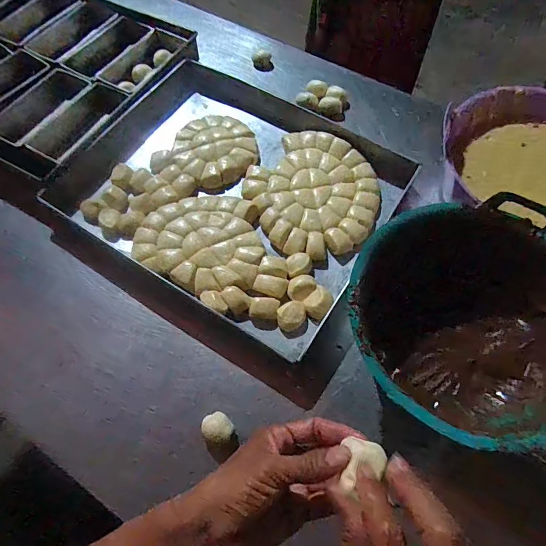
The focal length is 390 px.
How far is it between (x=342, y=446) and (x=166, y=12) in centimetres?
105.4

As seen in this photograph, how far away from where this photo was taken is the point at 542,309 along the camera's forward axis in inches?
20.27

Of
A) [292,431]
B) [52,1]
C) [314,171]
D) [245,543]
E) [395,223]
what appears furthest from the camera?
[52,1]

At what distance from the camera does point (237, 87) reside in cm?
78.4

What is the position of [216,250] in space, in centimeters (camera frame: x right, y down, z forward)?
(-9.1, -3.5, 61.7)

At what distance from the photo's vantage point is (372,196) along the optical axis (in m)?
0.66

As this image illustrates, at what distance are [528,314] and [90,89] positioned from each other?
2.863 ft

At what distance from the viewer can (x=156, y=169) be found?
693 millimetres

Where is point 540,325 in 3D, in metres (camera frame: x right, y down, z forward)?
(0.358, 0.070, 0.517)

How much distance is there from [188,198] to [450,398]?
1.689ft

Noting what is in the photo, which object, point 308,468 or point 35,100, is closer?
point 308,468

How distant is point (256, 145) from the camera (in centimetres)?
72.3

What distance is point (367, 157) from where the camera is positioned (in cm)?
69.3

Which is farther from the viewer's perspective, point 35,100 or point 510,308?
point 35,100

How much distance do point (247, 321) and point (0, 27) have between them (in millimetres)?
863

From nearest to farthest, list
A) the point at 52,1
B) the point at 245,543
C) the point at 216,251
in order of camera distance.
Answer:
the point at 245,543 → the point at 216,251 → the point at 52,1

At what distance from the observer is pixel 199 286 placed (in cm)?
59.3

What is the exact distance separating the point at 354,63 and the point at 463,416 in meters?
1.09

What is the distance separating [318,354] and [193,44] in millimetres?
683

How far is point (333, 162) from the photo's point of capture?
0.69 metres

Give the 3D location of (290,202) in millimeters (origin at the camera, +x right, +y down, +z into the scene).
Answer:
(31, -119, 657)

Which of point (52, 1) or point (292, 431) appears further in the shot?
point (52, 1)

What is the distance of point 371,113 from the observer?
2.540 ft
